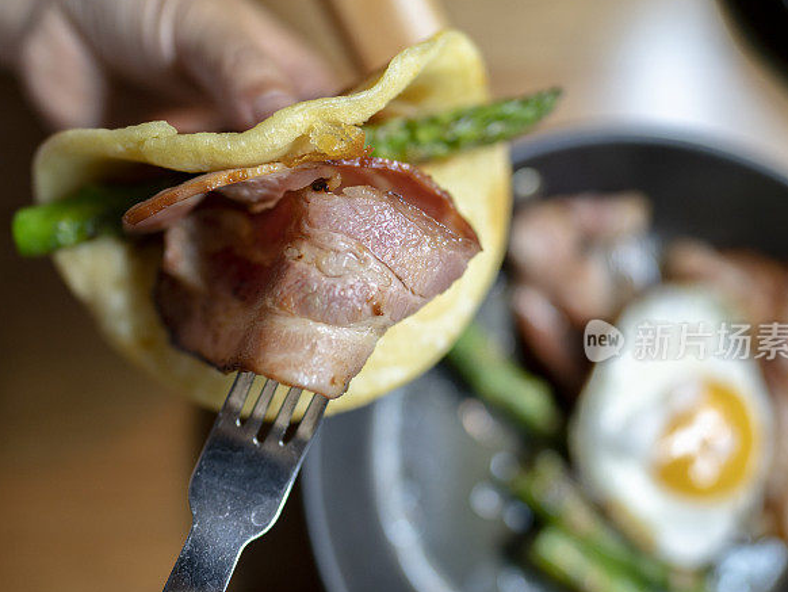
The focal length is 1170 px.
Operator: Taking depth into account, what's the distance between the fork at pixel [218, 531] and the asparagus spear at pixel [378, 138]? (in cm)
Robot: 10.4 centimetres.
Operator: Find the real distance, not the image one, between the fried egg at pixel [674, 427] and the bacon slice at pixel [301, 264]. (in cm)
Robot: 20.6 centimetres.
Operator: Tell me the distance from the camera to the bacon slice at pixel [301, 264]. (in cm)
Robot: 24.0 centimetres.
